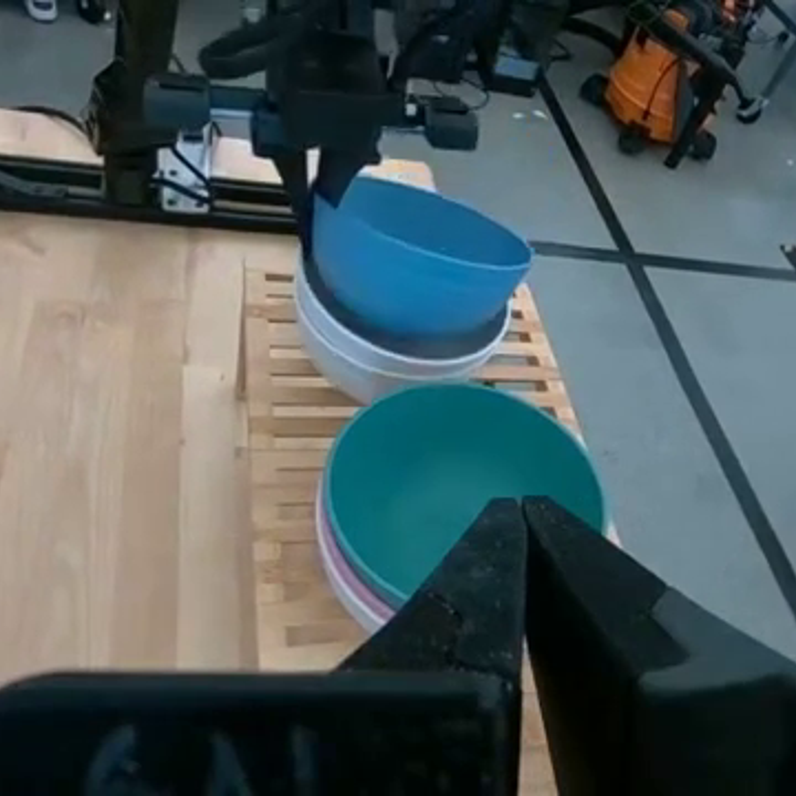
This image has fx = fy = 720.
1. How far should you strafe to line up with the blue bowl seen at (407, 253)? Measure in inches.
1.3in left
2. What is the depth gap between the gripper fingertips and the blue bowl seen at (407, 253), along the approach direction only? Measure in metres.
0.326m
